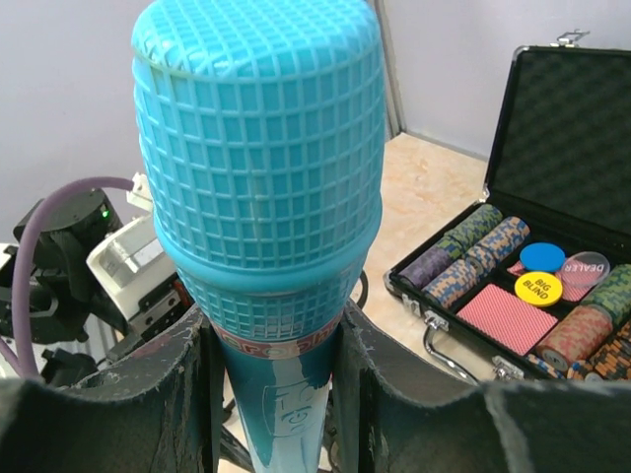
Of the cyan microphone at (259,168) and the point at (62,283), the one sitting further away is the point at (62,283).
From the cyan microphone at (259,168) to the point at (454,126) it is 85.1 cm.
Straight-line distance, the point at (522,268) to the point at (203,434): 53.6 cm.
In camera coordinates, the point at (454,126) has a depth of 84.3 cm.
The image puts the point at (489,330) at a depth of 50.0 cm.
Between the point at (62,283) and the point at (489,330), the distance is 44.2 cm.
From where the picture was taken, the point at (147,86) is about 6.3 cm away.
